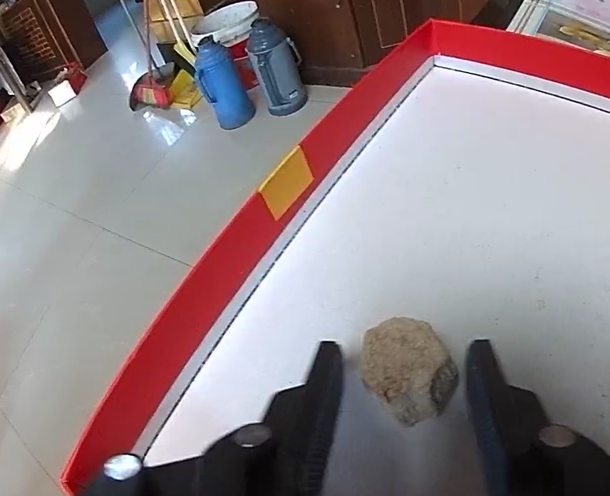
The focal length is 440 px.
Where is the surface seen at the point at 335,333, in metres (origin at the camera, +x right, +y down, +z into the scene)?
(0.010, 0.028, 0.144)

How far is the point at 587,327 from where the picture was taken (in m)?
0.116

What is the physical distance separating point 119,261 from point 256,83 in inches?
33.65

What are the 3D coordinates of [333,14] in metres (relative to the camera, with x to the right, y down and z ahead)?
(0.063, -0.794, 1.351)

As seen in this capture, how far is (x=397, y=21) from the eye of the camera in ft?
4.445

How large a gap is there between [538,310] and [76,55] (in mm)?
3582

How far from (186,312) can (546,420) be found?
0.112 metres

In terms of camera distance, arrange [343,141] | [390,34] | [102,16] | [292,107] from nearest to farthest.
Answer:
[343,141] < [390,34] < [292,107] < [102,16]

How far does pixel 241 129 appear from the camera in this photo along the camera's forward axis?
5.360 feet

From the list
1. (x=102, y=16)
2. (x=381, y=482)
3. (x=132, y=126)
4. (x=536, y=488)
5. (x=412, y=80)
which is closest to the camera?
(x=536, y=488)

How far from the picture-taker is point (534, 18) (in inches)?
9.46

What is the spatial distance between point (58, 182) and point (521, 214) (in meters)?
2.220

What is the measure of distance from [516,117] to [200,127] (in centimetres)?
170.5

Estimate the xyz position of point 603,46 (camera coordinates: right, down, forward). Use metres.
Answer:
(0.188, -0.135, 0.215)

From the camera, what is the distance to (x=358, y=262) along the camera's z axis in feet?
0.518

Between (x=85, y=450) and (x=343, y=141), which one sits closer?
(x=85, y=450)

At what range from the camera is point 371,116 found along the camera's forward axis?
0.625 feet

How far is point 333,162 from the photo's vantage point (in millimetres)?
180

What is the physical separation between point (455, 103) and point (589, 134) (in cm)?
6.7

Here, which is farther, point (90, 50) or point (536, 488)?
point (90, 50)

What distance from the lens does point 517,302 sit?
0.129m

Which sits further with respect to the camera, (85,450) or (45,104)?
(45,104)

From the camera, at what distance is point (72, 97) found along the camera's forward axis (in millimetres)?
2603
